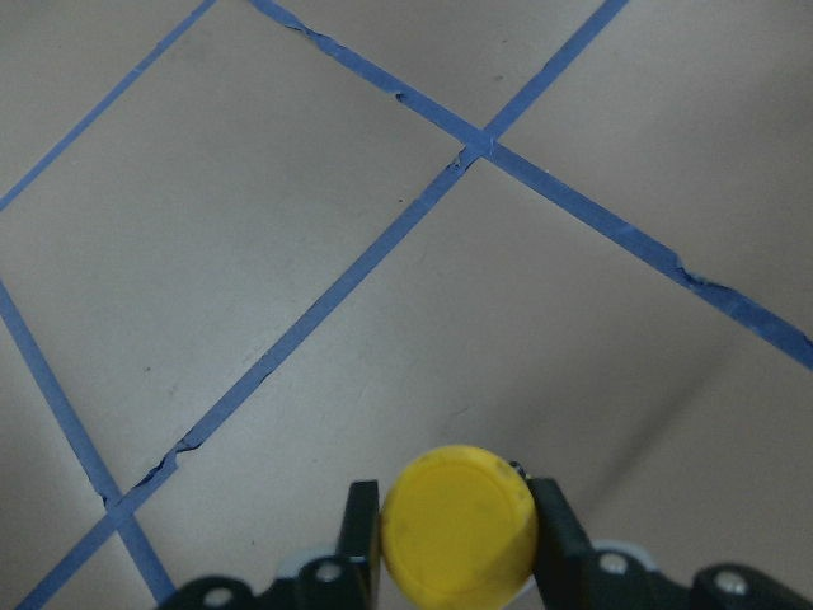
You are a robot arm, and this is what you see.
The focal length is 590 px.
the cap seen at (461, 522) distance from fingertips:
2.1 centimetres
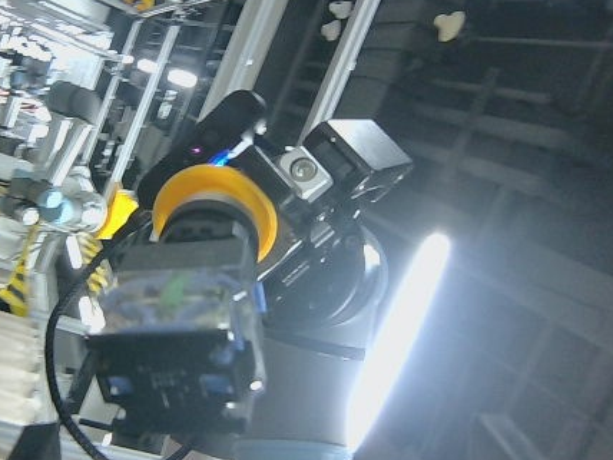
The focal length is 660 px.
the button seen at (185, 305) distance from fingertips:
4.5 centimetres
